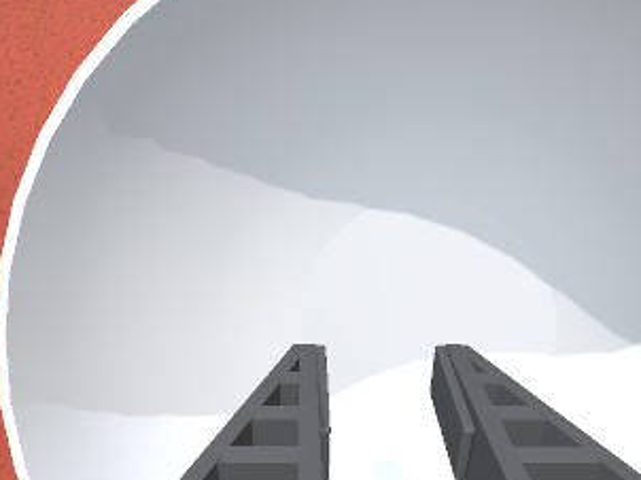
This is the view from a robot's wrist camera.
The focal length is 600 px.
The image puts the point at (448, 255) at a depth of 7 inches.
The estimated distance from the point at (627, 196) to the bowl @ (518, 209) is 1 inch.
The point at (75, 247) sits 6 inches from the camera.
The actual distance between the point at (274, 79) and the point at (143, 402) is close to 4 inches.
